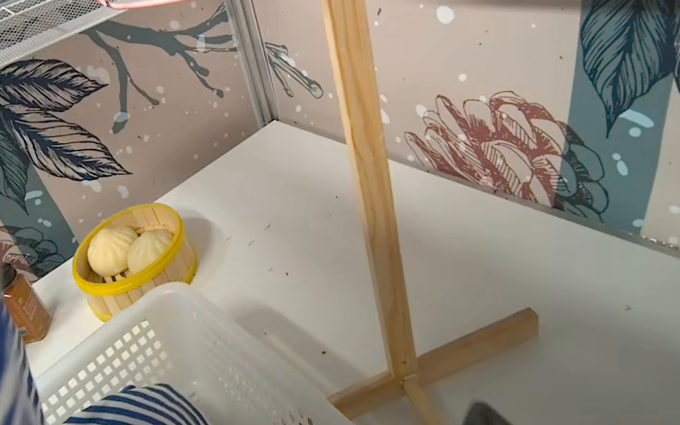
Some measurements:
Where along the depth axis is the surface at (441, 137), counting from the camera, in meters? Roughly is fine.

0.74 m

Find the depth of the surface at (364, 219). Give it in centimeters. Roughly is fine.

37 cm

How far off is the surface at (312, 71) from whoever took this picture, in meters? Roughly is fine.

0.85 m

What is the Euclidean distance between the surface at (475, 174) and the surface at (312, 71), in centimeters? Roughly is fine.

32 cm

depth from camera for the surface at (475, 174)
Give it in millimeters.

729 mm

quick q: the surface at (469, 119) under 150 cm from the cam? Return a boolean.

true

